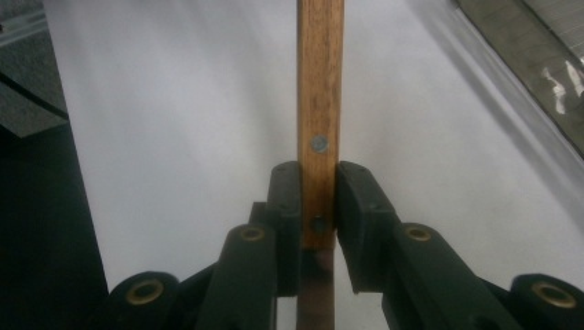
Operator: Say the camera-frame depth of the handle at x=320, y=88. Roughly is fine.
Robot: 3 inches.
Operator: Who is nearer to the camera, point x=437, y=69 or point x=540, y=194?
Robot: Point x=540, y=194.
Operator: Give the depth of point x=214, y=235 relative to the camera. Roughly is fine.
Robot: 6 inches.
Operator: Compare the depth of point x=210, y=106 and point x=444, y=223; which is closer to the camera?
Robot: Point x=444, y=223.
